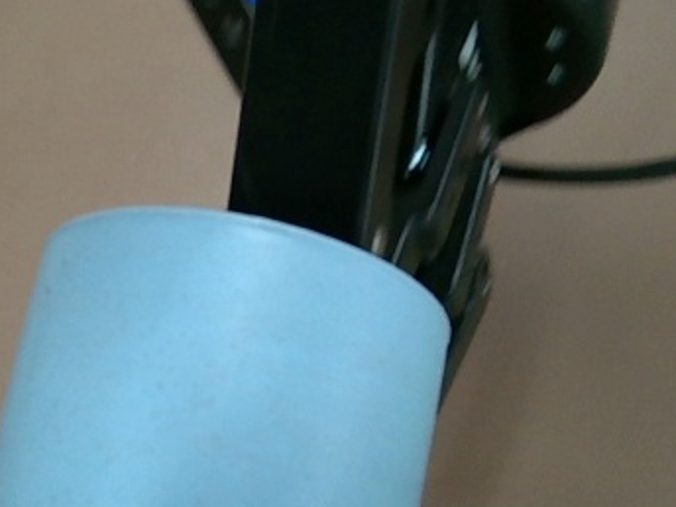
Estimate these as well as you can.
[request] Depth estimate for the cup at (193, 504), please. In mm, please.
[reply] The camera's distance to the cup at (193, 504) comes out to 91 mm.
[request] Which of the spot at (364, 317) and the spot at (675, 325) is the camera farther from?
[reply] Of the spot at (364, 317) and the spot at (675, 325), the one farther from the camera is the spot at (675, 325).
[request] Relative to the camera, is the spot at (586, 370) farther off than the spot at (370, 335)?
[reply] Yes.
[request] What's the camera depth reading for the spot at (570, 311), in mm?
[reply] The distance between the lens and the spot at (570, 311) is 503 mm.
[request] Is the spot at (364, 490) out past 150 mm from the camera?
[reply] No.
